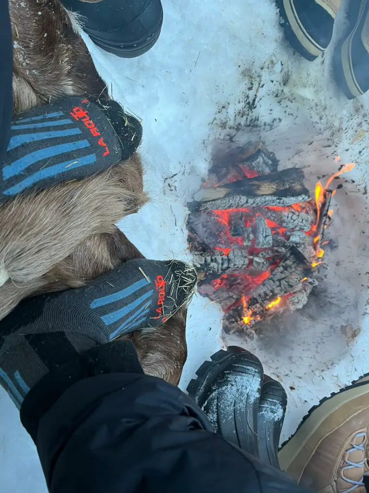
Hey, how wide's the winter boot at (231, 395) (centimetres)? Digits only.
10.5
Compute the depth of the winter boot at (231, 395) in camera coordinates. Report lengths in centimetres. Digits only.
72.6
